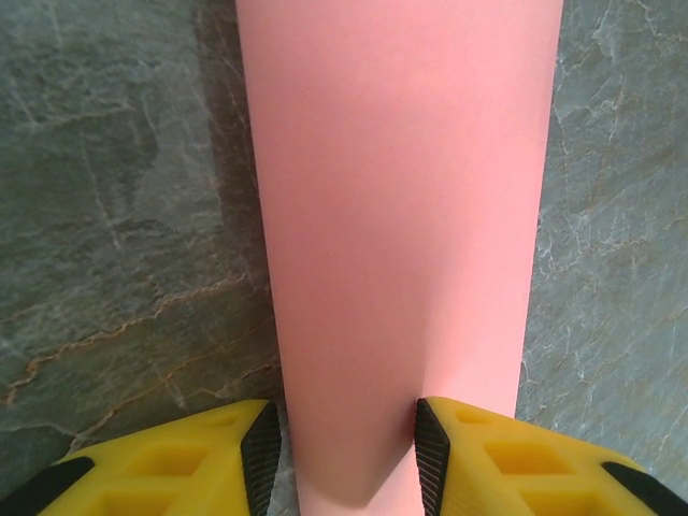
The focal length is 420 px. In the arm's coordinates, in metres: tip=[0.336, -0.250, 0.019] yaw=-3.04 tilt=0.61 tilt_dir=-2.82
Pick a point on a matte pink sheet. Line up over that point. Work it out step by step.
Matte pink sheet: pixel (400, 112)
Where the gripper would land: (344, 415)
Error right in the picture: about 0.013 m
Error up in the picture: about 0.063 m
Picture right, in the arm's axes = (cos(yaw), sin(yaw)) = (cos(-3.04), sin(-3.04)) = (-0.995, -0.101)
Picture up, in the arm's axes = (-sin(yaw), cos(yaw)) = (0.101, -0.995)
Move = error right * picture right + error up * picture up = 0.013 * (-0.995, -0.101) + 0.063 * (0.101, -0.995) = (-0.007, -0.064) m
Target = tip + move = (0.336, -0.250) + (-0.007, -0.064) = (0.329, -0.314) m
Length of the move = sqrt((-0.007)^2 + (-0.064)^2) = 0.064 m
Lined up before the move (within 0.02 m)? 0.064 >= 0.02, so no
